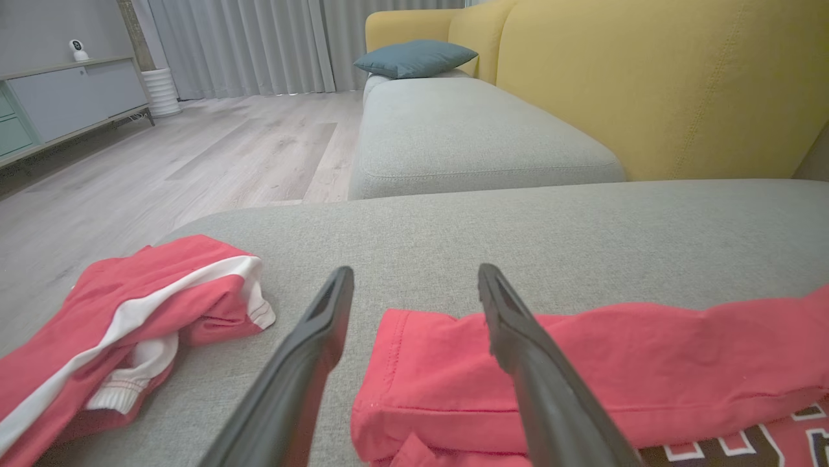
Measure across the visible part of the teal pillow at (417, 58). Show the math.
Physical size ≈ 63.9 cm
Edge pixels: (355, 62), (476, 56)
Size in pixels = sqrt((476 - 355)^2 + (62 - 56)^2) = 121 px
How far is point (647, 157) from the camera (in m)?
0.628
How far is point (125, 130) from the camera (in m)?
2.356
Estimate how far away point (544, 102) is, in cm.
102.0
